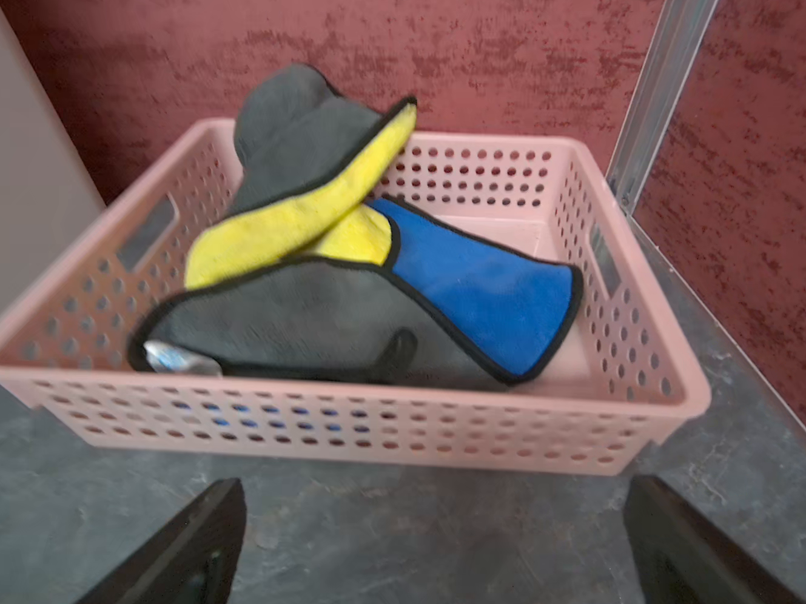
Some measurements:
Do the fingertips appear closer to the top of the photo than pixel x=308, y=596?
Yes.
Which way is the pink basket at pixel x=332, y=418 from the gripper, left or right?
Pretty sure it's left.
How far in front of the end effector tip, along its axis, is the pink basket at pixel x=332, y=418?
Looks like 3.3 in.
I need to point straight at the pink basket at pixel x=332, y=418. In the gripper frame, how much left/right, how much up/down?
Move the gripper 1.9 in left and 2.3 in down.
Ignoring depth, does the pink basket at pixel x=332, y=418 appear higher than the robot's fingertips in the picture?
Yes.
